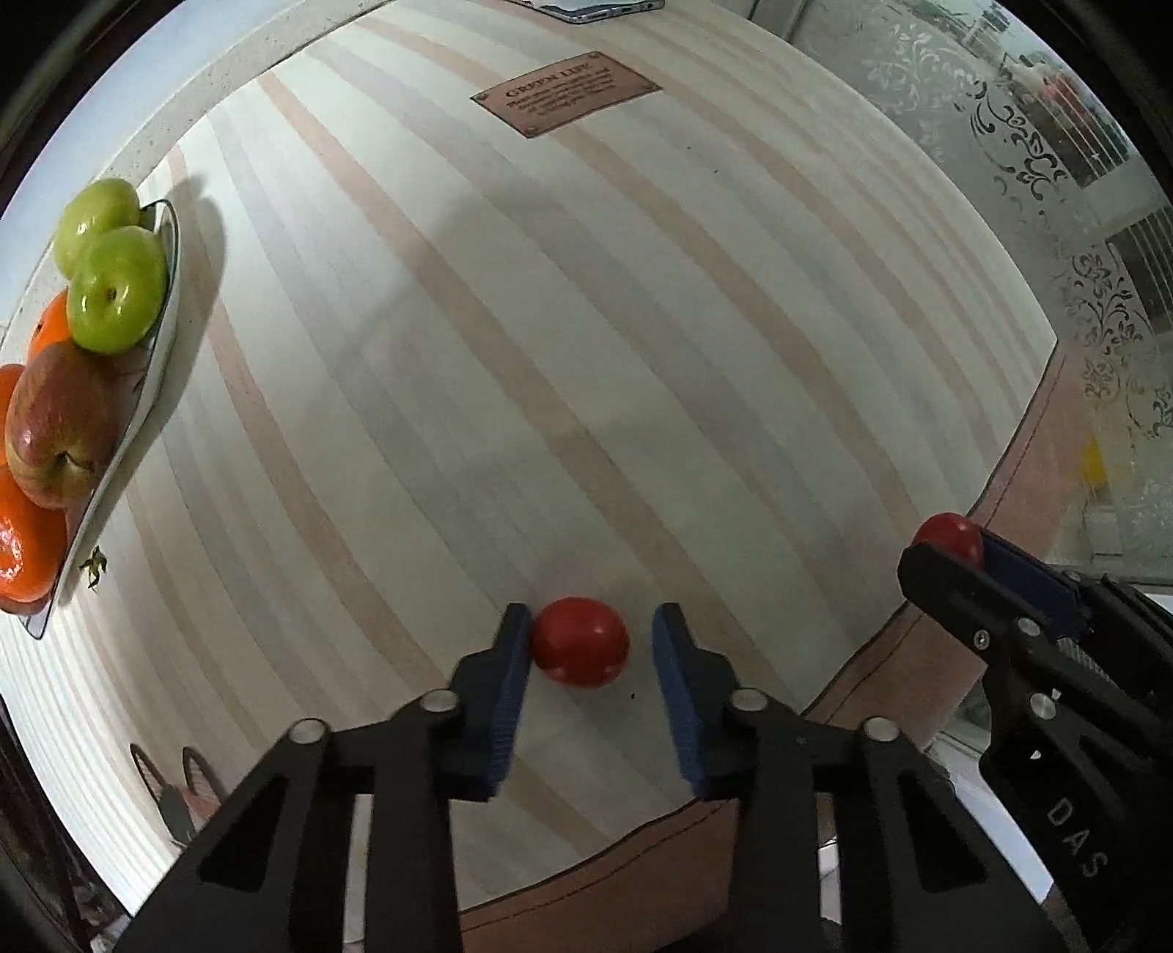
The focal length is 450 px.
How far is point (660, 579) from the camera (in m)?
0.128
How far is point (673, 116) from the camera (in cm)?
13.7
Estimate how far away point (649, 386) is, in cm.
13.1
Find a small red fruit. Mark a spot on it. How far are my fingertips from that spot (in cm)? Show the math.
Where the fingertips would meet: pixel (589, 615), depth ≈ 13.1 cm
Small red fruit: pixel (580, 643), depth ≈ 11.0 cm
Ahead = object depth − fingertip depth = 11.0 − 13.1 = -2.1 cm
Right of the fingertips ≈ -0.2 cm
Down from the fingertips ≈ 0.2 cm
Total distance = √(ahead² + right² + down²) = √((-2.1)² + (-0.2)² + 0.2²) = 2.1 cm
